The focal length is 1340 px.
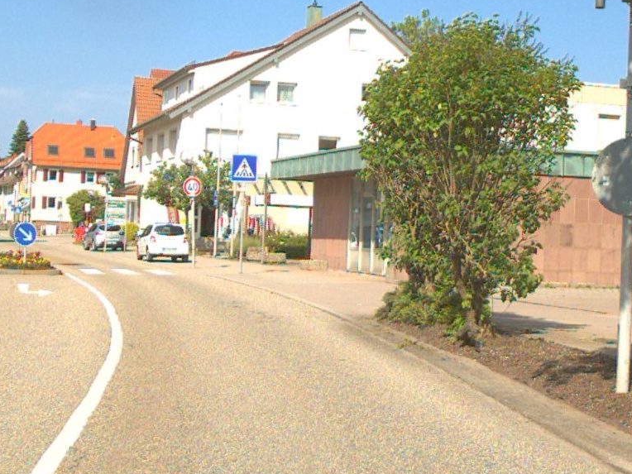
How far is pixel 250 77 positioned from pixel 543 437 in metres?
60.1

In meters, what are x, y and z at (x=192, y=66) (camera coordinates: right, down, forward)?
(-6.38, -8.39, 69.14)

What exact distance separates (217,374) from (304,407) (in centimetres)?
244

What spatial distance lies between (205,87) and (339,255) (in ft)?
94.3

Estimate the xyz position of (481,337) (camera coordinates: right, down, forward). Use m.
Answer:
(1.93, 1.11, 15.51)

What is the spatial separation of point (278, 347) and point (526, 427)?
250 inches

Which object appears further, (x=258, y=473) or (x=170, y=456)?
(x=170, y=456)

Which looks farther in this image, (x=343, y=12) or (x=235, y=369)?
(x=343, y=12)

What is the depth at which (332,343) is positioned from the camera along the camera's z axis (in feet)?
54.2

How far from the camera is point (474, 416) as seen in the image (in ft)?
34.2

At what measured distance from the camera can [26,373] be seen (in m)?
12.7

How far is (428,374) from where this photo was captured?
43.8 ft

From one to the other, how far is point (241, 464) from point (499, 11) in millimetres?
8519

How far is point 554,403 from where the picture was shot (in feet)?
35.8

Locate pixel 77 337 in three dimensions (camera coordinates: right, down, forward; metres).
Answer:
(-2.96, 1.19, 16.68)

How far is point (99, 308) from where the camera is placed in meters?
22.2

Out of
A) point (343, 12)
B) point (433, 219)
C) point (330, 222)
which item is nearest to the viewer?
point (433, 219)

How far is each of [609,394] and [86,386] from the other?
179 inches

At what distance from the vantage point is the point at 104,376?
12.7 meters

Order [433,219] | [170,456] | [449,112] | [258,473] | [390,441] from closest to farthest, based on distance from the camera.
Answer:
[258,473]
[170,456]
[390,441]
[449,112]
[433,219]

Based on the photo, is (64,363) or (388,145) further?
(388,145)

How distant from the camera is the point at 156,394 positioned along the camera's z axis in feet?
37.4

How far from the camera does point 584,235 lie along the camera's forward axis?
115 feet
